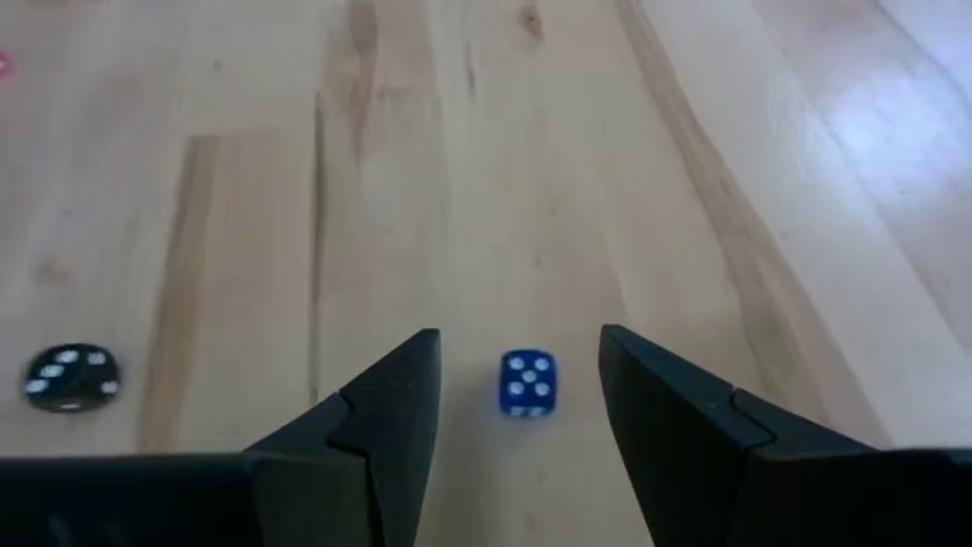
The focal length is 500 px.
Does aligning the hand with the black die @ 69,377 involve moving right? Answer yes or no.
no

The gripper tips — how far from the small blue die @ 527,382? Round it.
1 cm

